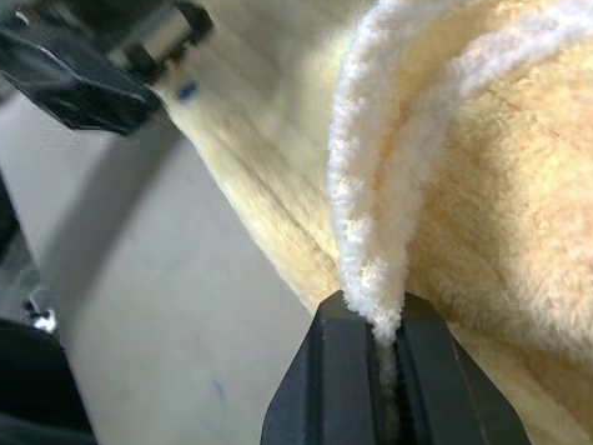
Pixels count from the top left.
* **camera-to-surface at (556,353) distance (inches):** 3.0
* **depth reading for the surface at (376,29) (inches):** 3.2
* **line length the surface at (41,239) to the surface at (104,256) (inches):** 3.0
